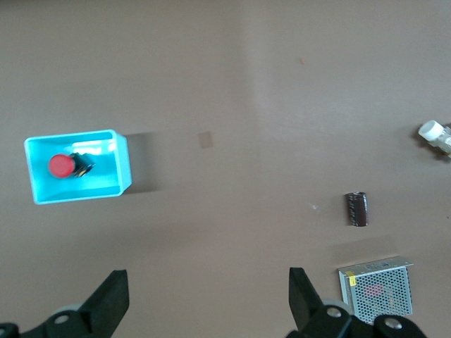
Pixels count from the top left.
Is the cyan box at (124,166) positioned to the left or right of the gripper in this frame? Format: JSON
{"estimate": "left"}
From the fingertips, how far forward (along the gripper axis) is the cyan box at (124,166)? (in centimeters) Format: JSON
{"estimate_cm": 31.6}
